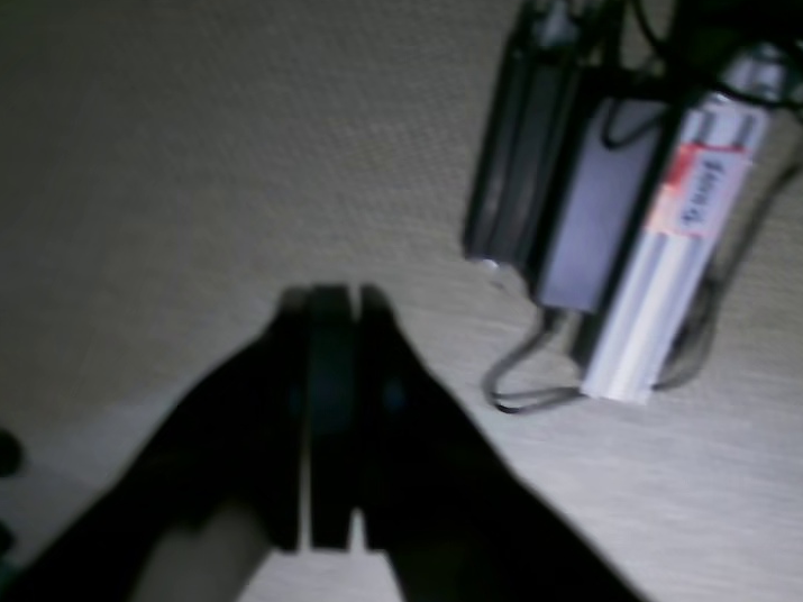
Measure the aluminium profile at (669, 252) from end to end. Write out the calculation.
Actual size ≈ 30.1 cm
Edge pixels: (606, 397), (735, 102)
Size in pixels = √((735 - 606)² + (397 - 102)²) = 322 px
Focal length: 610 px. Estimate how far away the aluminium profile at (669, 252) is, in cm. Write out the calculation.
Depth = focal length · actual size / size in pixels = 610 · 30.1 / 322 = 57.0 cm
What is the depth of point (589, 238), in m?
0.578
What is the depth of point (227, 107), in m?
0.641
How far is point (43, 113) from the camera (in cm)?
68.9
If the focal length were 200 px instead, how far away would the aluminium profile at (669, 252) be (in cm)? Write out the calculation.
Depth = focal length · actual size / size in pixels = 200 · 30.1 / 322 = 18.7 cm
